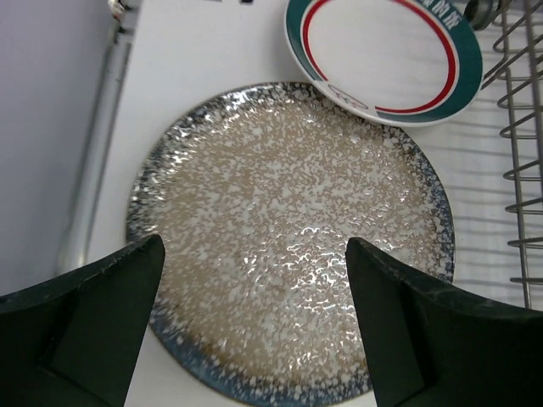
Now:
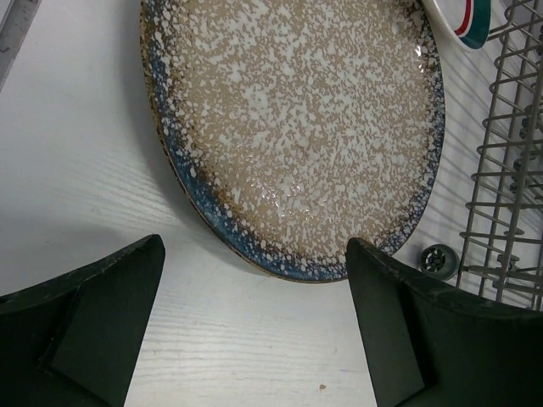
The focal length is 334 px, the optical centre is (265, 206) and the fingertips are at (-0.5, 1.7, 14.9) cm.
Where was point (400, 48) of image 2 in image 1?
[368, 151]
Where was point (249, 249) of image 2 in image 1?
[235, 390]
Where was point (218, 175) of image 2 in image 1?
[204, 333]
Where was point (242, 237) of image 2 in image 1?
[229, 380]
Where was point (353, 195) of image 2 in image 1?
[348, 309]
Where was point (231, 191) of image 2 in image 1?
[217, 343]
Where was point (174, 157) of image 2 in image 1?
[161, 336]
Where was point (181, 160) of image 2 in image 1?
[167, 336]
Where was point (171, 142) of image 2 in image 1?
[158, 326]
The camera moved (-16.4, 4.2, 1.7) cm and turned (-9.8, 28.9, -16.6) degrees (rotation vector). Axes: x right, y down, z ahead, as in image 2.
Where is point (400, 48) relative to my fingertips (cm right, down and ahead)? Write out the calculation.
In image 1: (368, 151)
Lens distortion: small
With the camera's turn undone = (368, 151) rotated by (9.8, -28.9, 16.6) degrees = (218, 101)
Disparity in x = 218 - 400 = -182 px
Pixels from centre = 218 - 265 = -47 px
Depth = (focal length * move right - pixels from centre * move ahead) / disparity = (334 * (-16.4) - (-47) * 1.7) / (-182) = (-5477.6 - (-79.9)) / (-182) = -5397.7 / (-182) = 29.7 cm
Right of the camera ≈ 12.2 cm
Down from the camera ≈ -14.2 cm
Offset = (right, down, depth) - fingertips = (12.2, -14.2, 29.7) - (-0.5, 1.7, 14.9) = (12.7, -15.9, 14.8) cm
Between the fingers? no
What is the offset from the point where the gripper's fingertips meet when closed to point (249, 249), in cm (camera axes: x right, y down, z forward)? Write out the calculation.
In image 1: (235, 390)
Lens distortion: small
With the camera's turn undone = (235, 390) rotated by (9.8, -28.9, 16.6) degrees = (-4, 309)
Disparity in x = -4 - 249 = -253 px
Pixels from centre = -4 - 265 = -269 px
Depth = (focal length * move right - pixels from centre * move ahead) / disparity = (334 * (-16.4) - (-269) * 1.7) / (-253) = (-5477.6 - (-457.3)) / (-253) = -5020.3 / (-253) = 19.8 cm
Right of the camera = (x - centre x) * depth / focal length = (249 - 265) * 19.8 / 334 = -0.9 cm
Down from the camera = (y - centre y) * depth / focal length = (249 - 206) * 19.8 / 334 = 2.5 cm
Offset = (right, down, depth) - fingertips = (-0.9, 2.5, 19.8) - (-0.5, 1.7, 14.9) = (-0.4, 0.8, 4.9) cm
Between the fingers? no
